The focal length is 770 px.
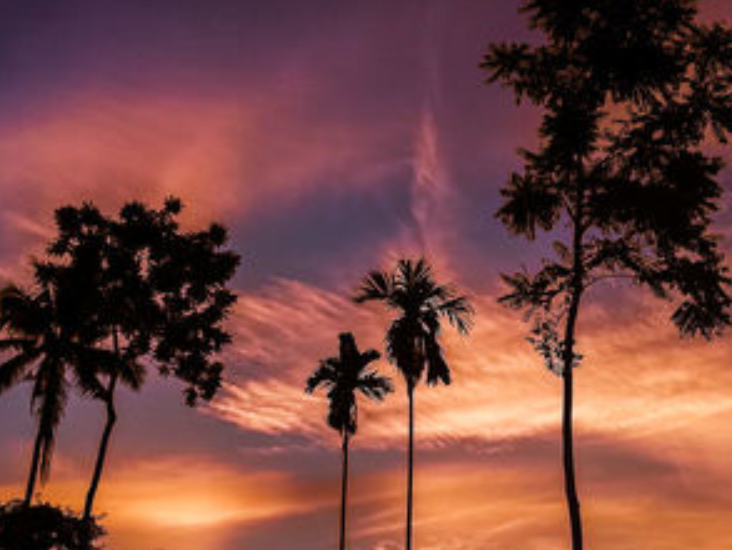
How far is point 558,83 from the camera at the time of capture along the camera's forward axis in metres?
21.4

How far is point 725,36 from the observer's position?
64.9 ft

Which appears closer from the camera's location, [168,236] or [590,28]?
[590,28]

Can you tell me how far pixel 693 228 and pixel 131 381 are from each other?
22424 millimetres

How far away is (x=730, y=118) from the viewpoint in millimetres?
20099

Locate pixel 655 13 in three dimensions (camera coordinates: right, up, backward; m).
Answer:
(7.60, 6.88, -20.31)

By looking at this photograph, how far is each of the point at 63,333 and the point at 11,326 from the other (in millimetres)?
2584

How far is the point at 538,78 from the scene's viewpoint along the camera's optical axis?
2134cm

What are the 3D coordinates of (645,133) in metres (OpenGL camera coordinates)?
(7.41, 3.77, -20.65)

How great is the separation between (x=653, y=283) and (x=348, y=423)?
24.2 metres

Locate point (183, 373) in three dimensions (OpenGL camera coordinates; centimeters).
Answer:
(-769, -413, -3214)

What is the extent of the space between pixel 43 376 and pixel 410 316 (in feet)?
56.9

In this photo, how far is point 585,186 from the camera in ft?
69.5

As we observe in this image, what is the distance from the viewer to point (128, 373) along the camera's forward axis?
3183 cm

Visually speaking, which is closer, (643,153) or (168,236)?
(643,153)

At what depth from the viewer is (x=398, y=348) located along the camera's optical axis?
3829cm

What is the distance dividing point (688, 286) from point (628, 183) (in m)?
3.09

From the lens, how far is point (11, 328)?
109ft

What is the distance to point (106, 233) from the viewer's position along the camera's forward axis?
3135 centimetres

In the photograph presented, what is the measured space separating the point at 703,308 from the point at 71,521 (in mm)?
26079
